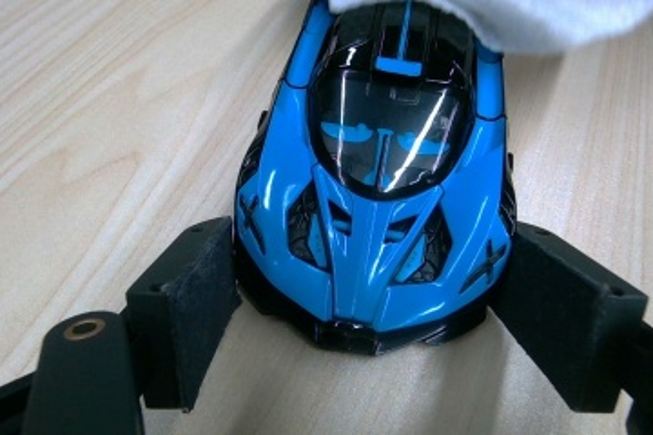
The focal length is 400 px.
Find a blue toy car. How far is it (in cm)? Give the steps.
Location: (374, 194)
Endpoints: (238, 177), (508, 177)
Apparent size = 508 − 238 = 270 px
Actual size ≈ 5.9 cm
Distance from the camera = focal length × actual size / apparent size = 400 × 5.9 / 270 = 8.7 cm
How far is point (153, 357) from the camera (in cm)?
6.3
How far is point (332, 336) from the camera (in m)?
0.080
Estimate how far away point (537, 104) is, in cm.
14.0
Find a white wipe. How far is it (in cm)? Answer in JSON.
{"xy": [519, 26], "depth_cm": 9.7}
